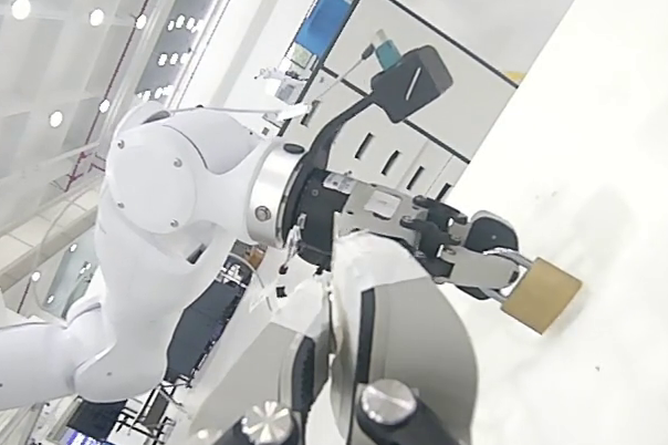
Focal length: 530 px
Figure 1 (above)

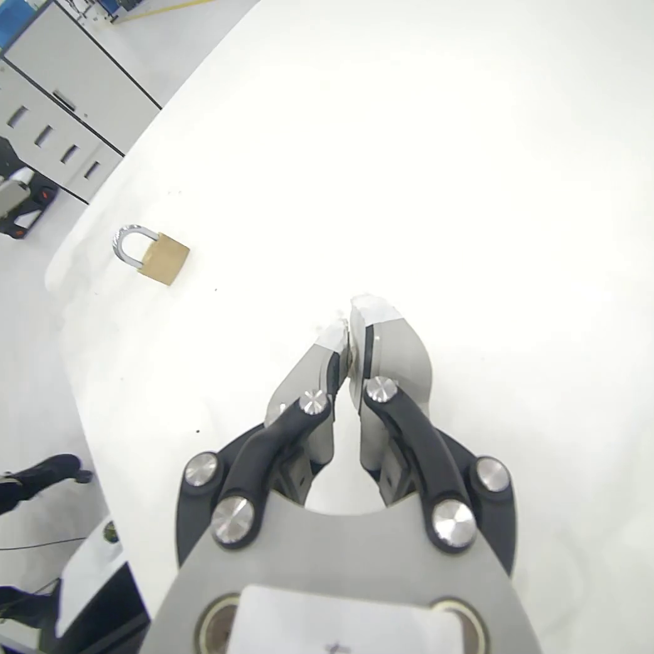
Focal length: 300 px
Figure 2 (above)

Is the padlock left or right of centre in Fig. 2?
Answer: left
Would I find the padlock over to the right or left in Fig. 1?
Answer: right
